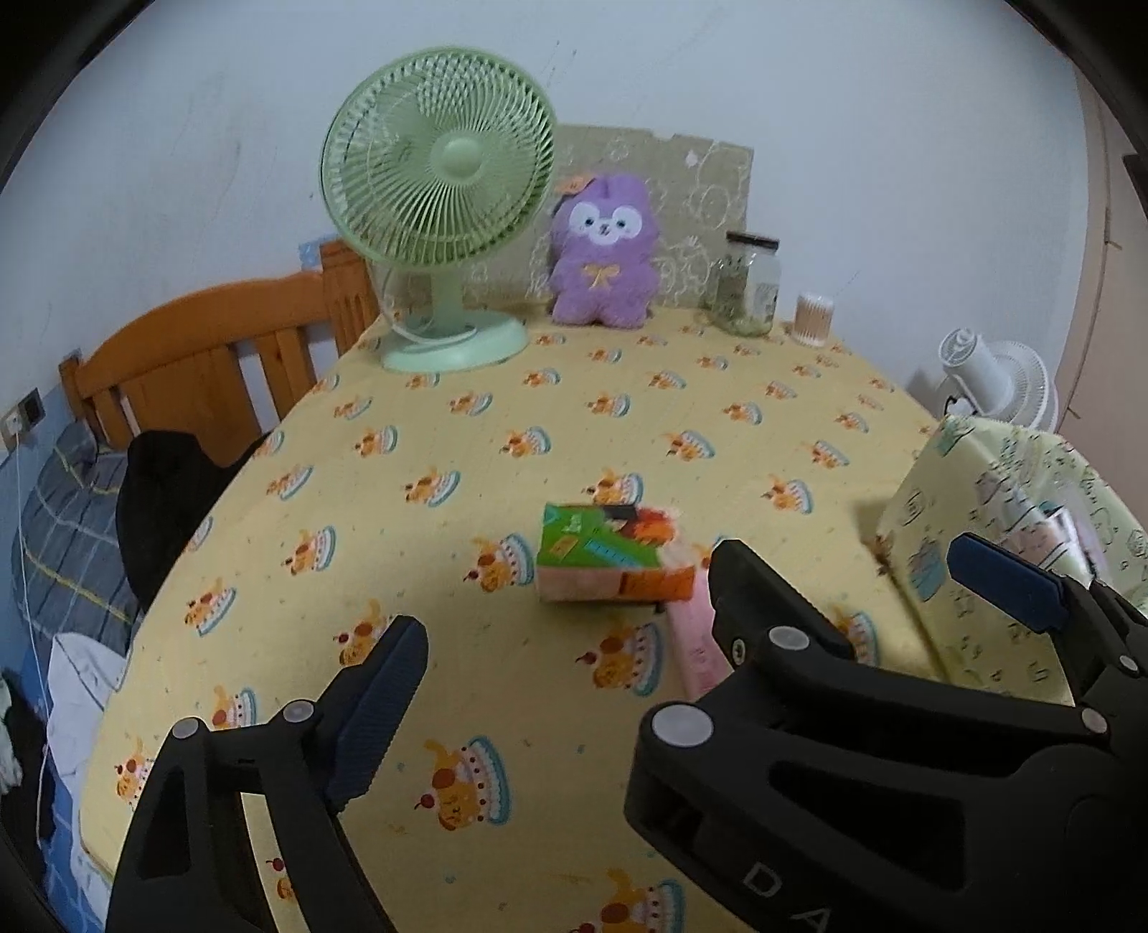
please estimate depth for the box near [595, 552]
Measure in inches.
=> About 7.6 in
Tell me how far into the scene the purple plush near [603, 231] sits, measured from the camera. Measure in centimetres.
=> About 47.3 cm
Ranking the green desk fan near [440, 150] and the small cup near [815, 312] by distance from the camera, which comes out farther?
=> The small cup
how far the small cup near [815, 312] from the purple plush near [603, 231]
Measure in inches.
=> About 12.1 in
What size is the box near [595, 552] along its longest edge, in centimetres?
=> About 7.0 cm
